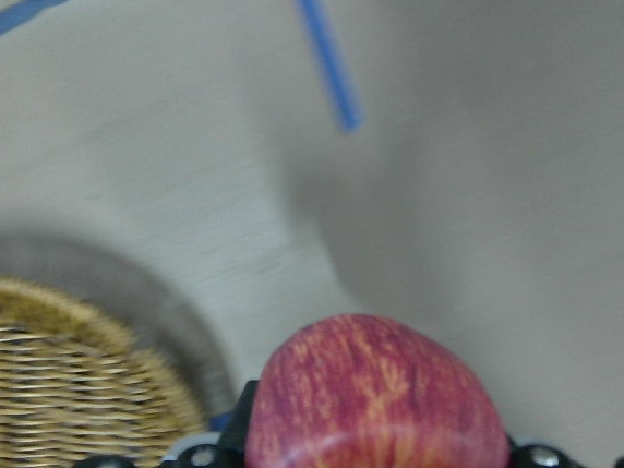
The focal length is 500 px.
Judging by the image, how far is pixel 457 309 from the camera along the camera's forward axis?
255 mm

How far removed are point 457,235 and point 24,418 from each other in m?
0.243

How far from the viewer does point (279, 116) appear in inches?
9.57

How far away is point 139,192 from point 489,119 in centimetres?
17.3

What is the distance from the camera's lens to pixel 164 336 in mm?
259

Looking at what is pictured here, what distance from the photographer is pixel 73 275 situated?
0.836ft

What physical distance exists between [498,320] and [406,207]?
0.074 meters

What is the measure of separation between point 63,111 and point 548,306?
10.14 inches

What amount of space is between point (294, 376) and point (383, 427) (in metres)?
0.021

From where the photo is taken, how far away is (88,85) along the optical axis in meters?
0.242

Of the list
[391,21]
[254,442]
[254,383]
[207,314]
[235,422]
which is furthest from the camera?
[207,314]

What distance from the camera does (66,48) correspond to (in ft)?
0.787

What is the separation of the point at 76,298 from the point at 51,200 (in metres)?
0.051

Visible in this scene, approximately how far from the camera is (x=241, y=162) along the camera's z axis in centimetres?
24.6

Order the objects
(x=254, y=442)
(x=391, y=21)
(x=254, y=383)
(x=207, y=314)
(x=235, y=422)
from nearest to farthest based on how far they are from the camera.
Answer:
(x=254, y=442) → (x=235, y=422) → (x=254, y=383) → (x=391, y=21) → (x=207, y=314)

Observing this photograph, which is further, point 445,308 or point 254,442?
point 445,308

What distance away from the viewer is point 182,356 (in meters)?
0.260

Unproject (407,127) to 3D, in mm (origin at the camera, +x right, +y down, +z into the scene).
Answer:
(46, -51, 243)

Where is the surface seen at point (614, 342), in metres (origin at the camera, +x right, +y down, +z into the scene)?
(0.153, 0.055, 0.256)

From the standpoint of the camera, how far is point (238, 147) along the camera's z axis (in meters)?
0.245

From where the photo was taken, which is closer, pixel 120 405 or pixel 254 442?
pixel 254 442

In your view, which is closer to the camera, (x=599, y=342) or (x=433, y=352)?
(x=433, y=352)

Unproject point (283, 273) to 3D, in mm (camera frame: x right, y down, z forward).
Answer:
(-15, 20, 254)
